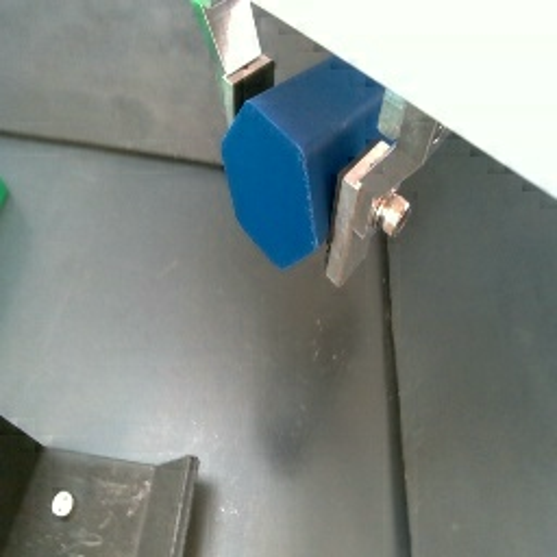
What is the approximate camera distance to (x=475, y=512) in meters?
0.17

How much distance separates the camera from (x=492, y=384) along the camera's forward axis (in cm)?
18.7

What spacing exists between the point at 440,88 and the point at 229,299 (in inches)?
8.31

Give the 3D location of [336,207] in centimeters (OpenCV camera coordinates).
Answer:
(2.2, -1.8, 11.5)

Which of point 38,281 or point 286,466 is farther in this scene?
point 38,281

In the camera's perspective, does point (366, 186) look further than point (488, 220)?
No

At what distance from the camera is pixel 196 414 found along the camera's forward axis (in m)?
0.22

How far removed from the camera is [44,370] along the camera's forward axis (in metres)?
0.23

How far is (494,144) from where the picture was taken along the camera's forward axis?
0.07 metres

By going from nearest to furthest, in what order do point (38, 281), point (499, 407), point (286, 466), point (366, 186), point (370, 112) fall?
point (366, 186) < point (370, 112) < point (499, 407) < point (286, 466) < point (38, 281)

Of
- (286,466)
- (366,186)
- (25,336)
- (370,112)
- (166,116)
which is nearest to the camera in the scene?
(366,186)

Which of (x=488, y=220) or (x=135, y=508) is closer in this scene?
(x=135, y=508)

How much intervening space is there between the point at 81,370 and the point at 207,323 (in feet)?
0.29

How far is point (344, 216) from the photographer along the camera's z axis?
112 mm

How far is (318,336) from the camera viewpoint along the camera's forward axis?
0.829 ft

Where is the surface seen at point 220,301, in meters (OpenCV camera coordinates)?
(-0.039, 0.012, 0.264)

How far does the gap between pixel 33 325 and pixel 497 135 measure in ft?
0.95

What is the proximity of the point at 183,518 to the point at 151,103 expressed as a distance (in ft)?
0.89

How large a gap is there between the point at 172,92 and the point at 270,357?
20.7cm

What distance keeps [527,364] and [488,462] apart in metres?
0.04

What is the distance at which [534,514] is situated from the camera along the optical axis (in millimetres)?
155

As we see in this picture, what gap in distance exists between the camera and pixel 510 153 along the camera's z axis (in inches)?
2.54

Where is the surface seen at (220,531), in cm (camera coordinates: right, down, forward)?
(-2.9, 10.8, 19.5)
